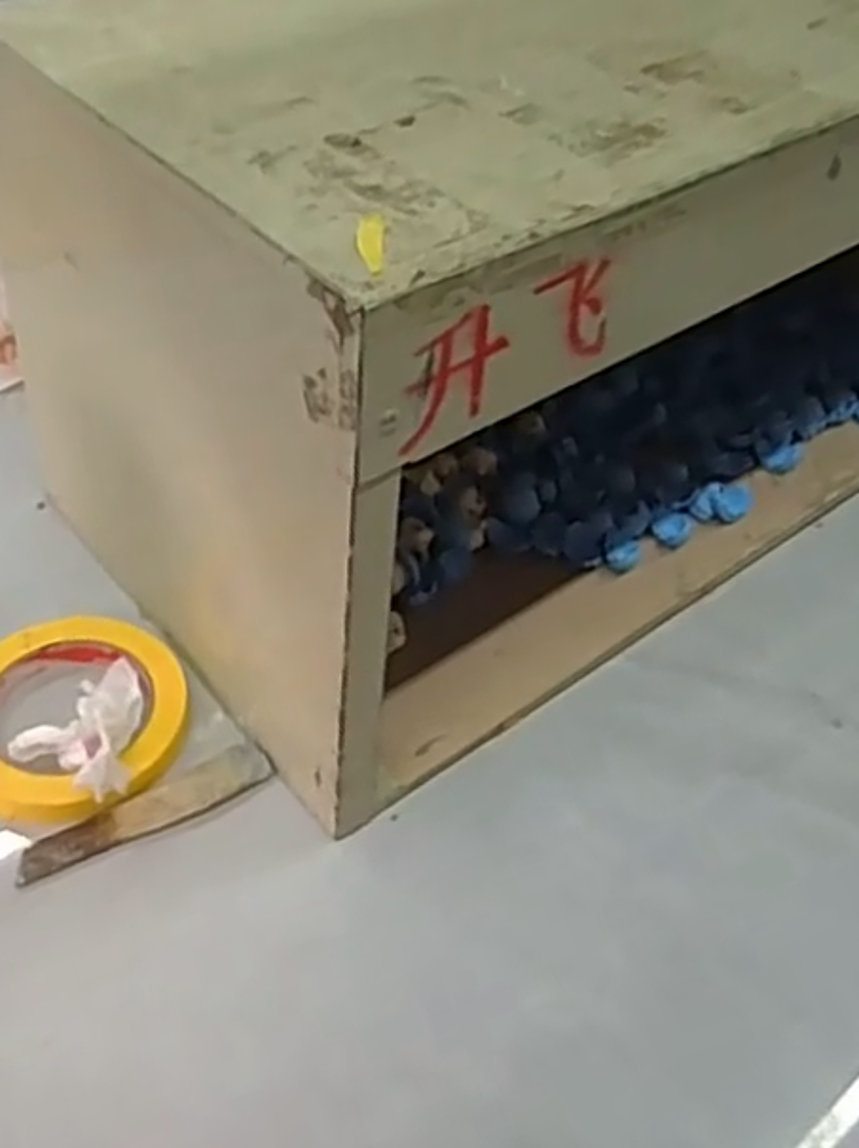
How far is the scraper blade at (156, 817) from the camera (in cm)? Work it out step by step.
Opposite edges: (17, 872), (266, 757)
Actual size ≈ 12.4 cm
Size in the image = √((266 − 17)² + (872 − 757)²) = 274 px
Focal length ≈ 1160 px
Distance = focal length × actual size ÷ size in the image = 1160 × 12.4 ÷ 274 = 52.5 cm
